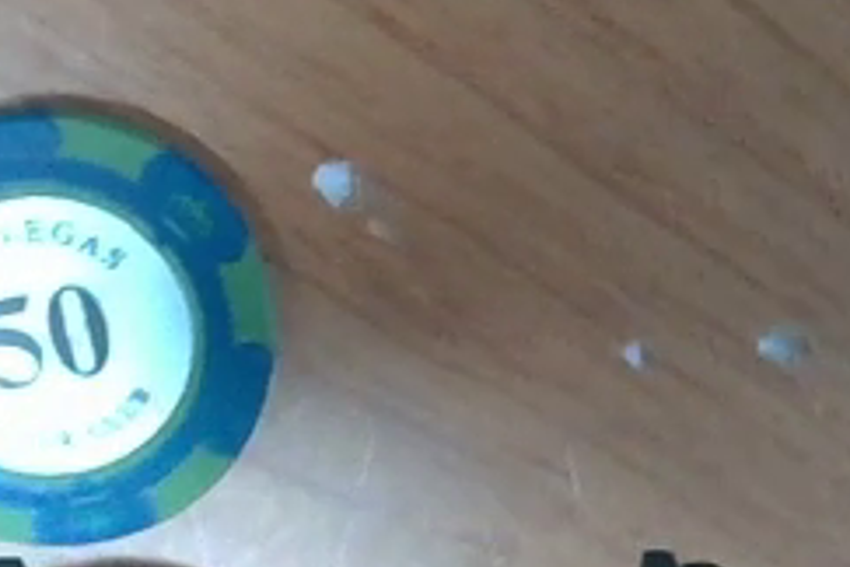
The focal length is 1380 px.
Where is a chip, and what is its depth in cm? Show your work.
Location: (43, 288)
Opposite edges: (48, 110), (48, 540)
Apparent size = 540 − 110 = 430 px
Real size ≈ 3.9 cm
Depth = focal length × real size ÷ apparent size = 1380 × 3.9 ÷ 430 = 12.5 cm
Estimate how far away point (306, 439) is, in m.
0.124
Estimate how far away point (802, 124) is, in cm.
11.7
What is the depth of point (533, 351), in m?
0.122
